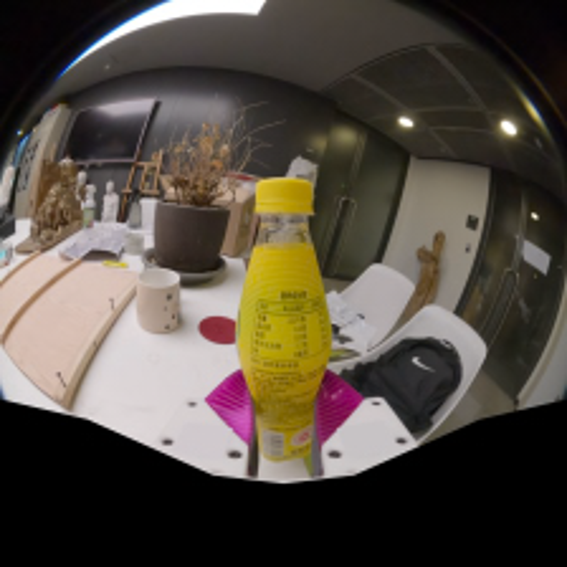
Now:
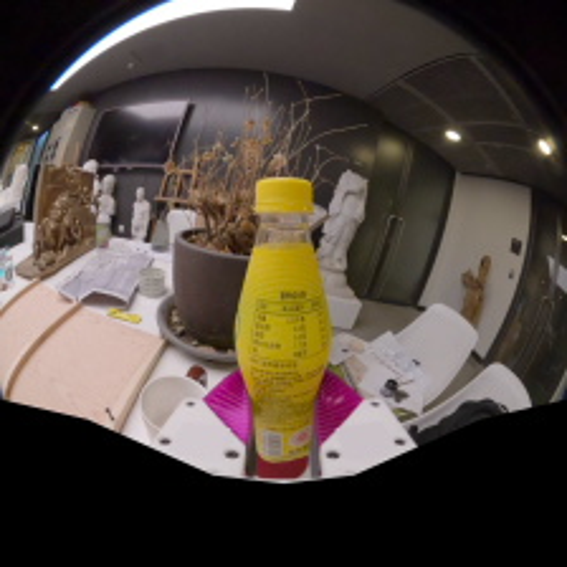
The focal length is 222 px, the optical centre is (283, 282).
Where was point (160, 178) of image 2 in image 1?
[127, 172]
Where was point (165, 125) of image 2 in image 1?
[133, 122]
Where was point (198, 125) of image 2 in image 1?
[164, 120]
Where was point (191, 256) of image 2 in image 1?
[168, 210]
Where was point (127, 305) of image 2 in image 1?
[117, 258]
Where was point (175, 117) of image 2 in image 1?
[143, 114]
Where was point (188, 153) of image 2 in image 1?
[154, 147]
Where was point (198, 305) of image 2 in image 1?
[172, 242]
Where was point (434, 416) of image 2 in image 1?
[376, 353]
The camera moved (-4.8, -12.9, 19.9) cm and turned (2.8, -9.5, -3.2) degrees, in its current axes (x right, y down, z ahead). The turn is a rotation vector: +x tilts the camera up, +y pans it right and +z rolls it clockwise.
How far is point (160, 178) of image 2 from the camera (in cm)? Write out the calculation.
Match in image 1: (127, 172)
Lens distortion: too large to triangulate
Depth by eye ≈ 208.5 cm
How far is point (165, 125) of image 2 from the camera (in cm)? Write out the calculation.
Match in image 1: (133, 122)
Lens distortion: too large to triangulate
Depth by eye ≈ 176.1 cm
